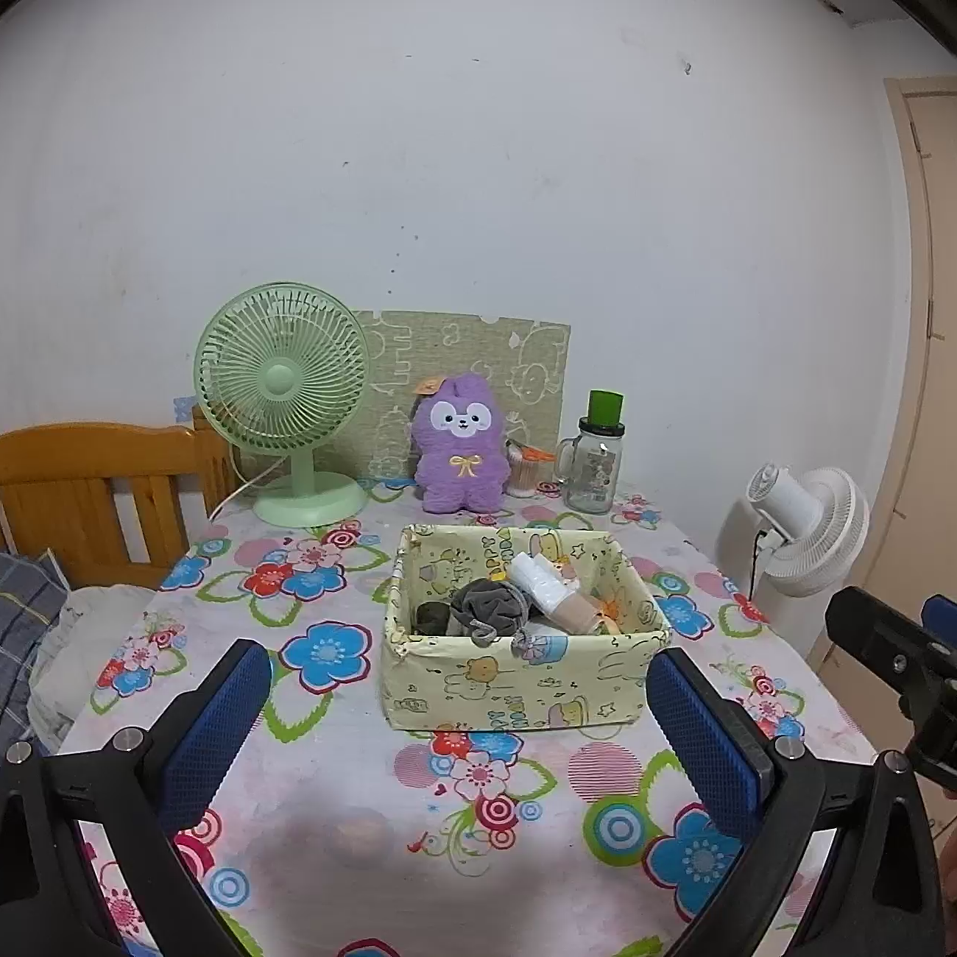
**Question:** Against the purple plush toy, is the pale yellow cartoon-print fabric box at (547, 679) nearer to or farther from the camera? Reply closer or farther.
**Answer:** closer

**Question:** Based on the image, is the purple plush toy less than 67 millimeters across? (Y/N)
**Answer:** N

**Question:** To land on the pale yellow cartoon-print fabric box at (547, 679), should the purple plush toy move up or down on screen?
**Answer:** down

